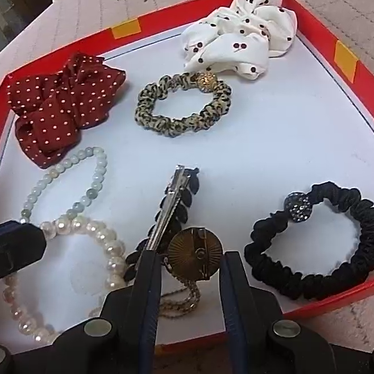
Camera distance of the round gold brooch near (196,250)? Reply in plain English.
The distance between the camera and the round gold brooch near (196,250) comes out to 0.127 m.
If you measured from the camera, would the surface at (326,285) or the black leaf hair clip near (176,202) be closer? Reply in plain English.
Between the surface at (326,285) and the black leaf hair clip near (176,202), the lens is nearest to the surface at (326,285).
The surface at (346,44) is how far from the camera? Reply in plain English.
The surface at (346,44) lies at roughly 0.228 m from the camera.
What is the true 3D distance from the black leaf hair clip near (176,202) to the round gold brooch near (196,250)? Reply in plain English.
The actual distance between the black leaf hair clip near (176,202) and the round gold brooch near (196,250) is close to 0.048 m.
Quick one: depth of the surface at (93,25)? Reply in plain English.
Looking through the camera, the surface at (93,25) is about 0.386 m away.
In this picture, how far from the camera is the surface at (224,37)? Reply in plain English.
Seen from the camera, the surface at (224,37) lies at a depth of 0.209 m.
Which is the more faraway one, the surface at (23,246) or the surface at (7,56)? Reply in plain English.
Between the surface at (23,246) and the surface at (7,56), the object deeper in the scene is the surface at (7,56).
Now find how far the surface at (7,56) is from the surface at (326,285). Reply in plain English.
The actual distance between the surface at (326,285) and the surface at (7,56) is close to 0.504 m.
